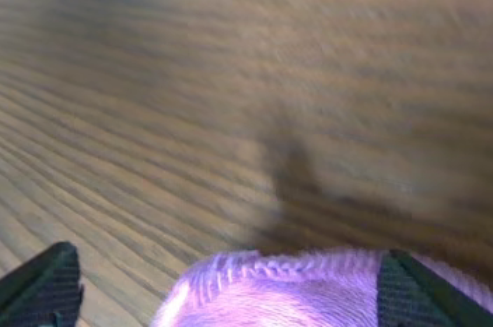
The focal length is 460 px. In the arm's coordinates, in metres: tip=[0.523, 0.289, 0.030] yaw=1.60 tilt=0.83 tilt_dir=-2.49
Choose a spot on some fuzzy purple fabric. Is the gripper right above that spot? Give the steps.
Fuzzy purple fabric: pixel (258, 312)
Going straight down, the gripper lands at: (292, 268)
Offset right in the image ≈ -0.009 m
Offset up in the image ≈ -0.012 m
Image right, in the arm's axes = (cos(yaw), sin(yaw)) = (cos(1.60), sin(1.60)) = (-0.029, 1.000)
Image up, in the arm's axes = (-sin(yaw), cos(yaw)) = (-1.000, -0.029)
Move = offset right × image right + offset up × image up = -0.009 × (-0.029, 1.000) + (-0.012) × (-1.000, -0.029) = (0.012, -0.009) m
New position = tip + move = (0.523, 0.289) + (0.012, -0.009) = (0.535, 0.280) m
Distance to move = √(0.012² + (-0.009)²) = 0.015 m
Lined up (within 0.02 m)? 0.015 < 0.02, so yes
